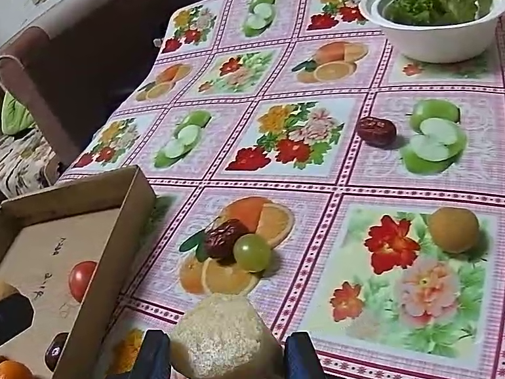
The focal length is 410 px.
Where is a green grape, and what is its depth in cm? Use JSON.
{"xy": [252, 252], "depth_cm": 24.7}
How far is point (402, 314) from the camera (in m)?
0.193
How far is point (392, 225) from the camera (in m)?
0.232
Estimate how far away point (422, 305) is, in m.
0.191
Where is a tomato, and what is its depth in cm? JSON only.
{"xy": [80, 273], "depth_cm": 27.8}
